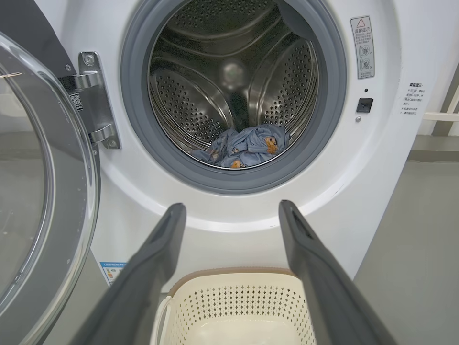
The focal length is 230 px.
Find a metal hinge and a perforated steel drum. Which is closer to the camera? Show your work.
Metal hinge: at (91, 101), depth ≈ 30.4 cm
Perforated steel drum: at (191, 95), depth ≈ 63.8 cm
Depths: 30.4 < 63.8
Closer to the camera: metal hinge
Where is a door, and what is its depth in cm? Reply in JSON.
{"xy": [5, 191], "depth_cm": 20.7}
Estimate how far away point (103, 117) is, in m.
0.327
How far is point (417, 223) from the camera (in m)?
0.772
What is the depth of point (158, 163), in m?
0.385
